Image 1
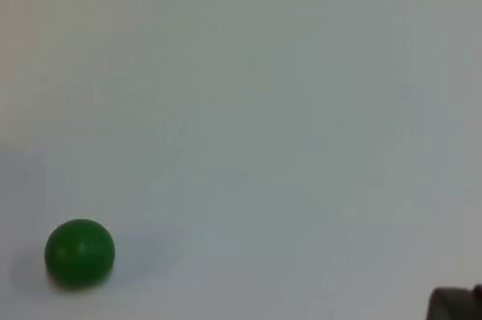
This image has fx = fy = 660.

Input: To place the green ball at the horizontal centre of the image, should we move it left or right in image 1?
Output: right
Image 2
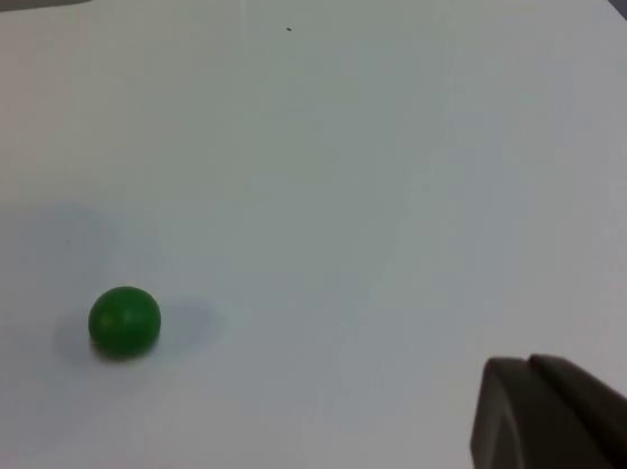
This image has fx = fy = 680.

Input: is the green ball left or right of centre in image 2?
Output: left
